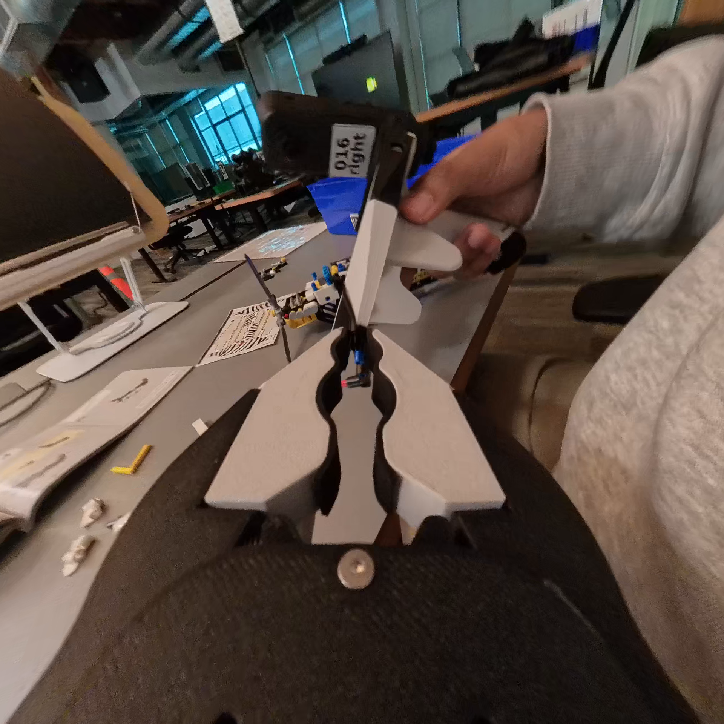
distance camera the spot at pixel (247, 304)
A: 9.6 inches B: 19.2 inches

B

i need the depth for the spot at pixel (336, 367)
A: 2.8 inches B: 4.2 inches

B

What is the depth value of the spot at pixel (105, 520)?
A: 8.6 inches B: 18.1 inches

A

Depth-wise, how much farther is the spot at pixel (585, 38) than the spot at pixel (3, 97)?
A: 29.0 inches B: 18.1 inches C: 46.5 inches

C

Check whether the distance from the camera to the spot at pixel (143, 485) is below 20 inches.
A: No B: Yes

B

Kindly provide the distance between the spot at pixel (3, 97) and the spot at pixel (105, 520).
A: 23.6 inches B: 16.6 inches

A

